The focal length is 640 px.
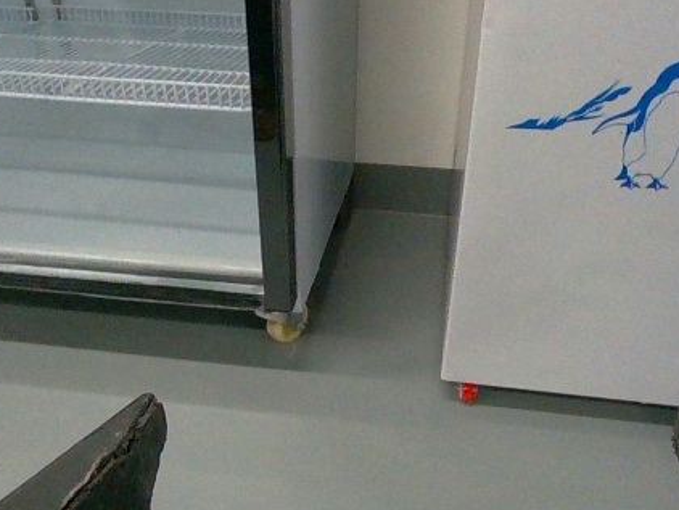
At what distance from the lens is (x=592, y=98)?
0.59 m

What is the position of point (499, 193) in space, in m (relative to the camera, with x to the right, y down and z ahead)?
(0.164, -0.062, 0.654)

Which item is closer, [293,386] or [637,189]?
[637,189]

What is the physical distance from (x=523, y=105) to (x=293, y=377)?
492mm

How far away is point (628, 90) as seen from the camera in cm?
58.2

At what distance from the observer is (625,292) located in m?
0.68

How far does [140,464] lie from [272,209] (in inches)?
26.00

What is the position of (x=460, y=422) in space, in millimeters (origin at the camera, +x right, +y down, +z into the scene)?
(159, 219, 825)

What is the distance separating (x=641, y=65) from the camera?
0.56m

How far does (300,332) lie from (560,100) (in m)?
0.52

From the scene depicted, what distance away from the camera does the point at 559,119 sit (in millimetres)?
608

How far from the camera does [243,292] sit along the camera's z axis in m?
0.81

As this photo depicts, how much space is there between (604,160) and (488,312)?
0.21 m

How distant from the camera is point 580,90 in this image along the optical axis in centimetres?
58.9

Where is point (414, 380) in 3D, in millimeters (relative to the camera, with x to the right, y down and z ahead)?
(106, 177, 897)

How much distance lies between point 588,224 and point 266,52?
1.205ft

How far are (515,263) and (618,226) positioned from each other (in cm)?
11.0

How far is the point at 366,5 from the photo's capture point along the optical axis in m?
1.03

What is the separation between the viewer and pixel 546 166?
627 mm

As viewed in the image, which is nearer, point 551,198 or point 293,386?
point 551,198
